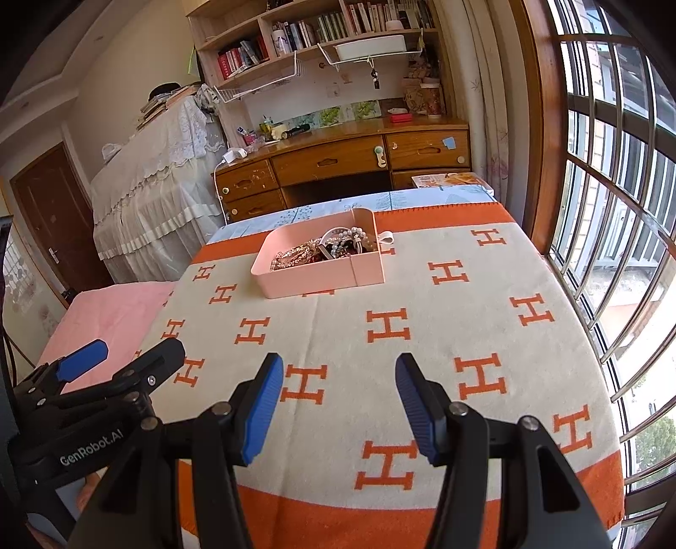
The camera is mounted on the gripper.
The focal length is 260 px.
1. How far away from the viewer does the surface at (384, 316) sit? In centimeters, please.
Around 29.0 cm.
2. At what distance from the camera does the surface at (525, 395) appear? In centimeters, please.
Approximately 17.7 cm.
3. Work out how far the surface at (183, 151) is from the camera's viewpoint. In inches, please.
Looks like 41.2 in.
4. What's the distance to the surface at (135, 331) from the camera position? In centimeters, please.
Around 62.9 cm.
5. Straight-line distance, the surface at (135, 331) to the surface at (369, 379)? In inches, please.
roughly 30.9 in
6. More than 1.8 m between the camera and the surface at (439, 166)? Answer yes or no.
no
